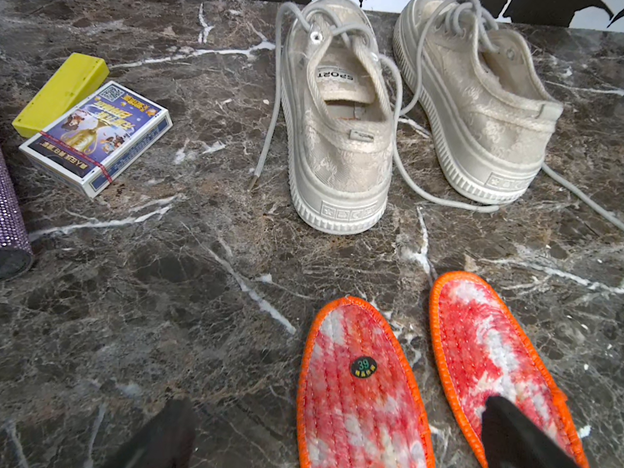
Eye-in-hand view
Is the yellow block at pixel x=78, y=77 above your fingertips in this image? Yes.
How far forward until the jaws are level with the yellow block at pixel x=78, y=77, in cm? About 25.3 cm.
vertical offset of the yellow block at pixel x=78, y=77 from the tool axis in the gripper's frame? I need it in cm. 6.0 cm up.
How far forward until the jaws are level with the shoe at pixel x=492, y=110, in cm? About 21.1 cm.
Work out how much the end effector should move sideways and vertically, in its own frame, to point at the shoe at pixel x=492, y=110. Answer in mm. 126 mm right and 41 mm up.
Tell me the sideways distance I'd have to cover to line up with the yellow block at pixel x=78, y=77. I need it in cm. 22.0 cm left.
